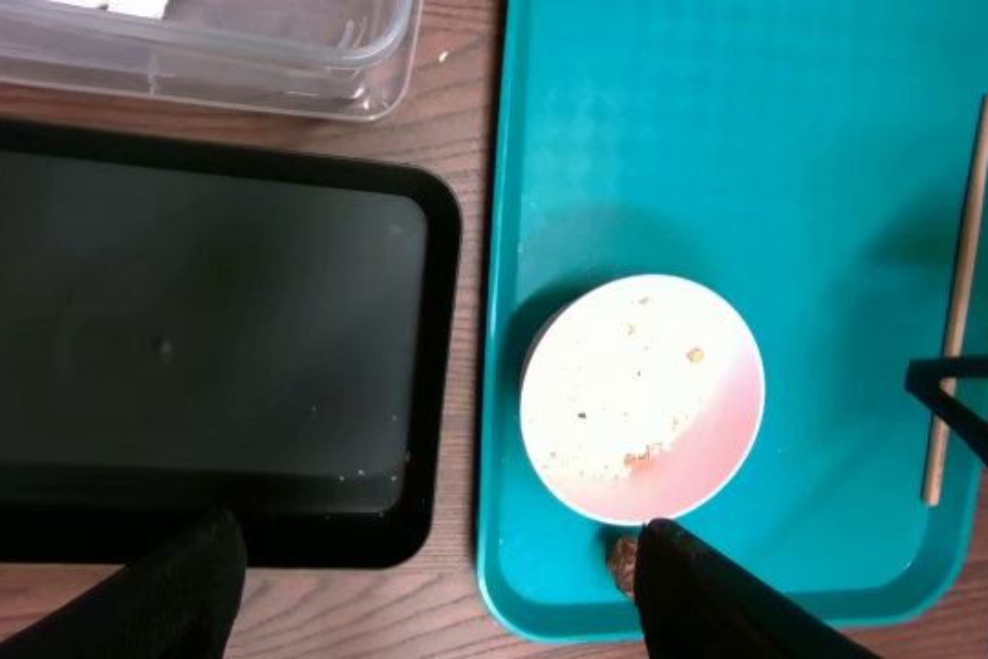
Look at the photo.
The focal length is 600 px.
To end up at the black tray at pixel column 158, row 308, should the small brown food scrap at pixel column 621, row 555 be nudged left or right? Answer: left
If the fingertips moved straight toward the teal tray at pixel column 736, row 134 and could travel 14 cm, would they fall short of it? Answer: yes
After a forward step of 8 cm, would the gripper's fingertips sit beyond the small brown food scrap? Answer: no
Should the black tray at pixel column 158, row 308 go down or up in the frame in order to reach the teal tray at pixel column 736, row 134? Answer: up
Quick check: if the gripper pushes 40 cm straight ahead, do the fingertips go beyond the black tray at pixel column 158, row 308? Answer: yes
On screen, must the small brown food scrap move down or up to reach the black tray at pixel column 158, row 308? Answer: up
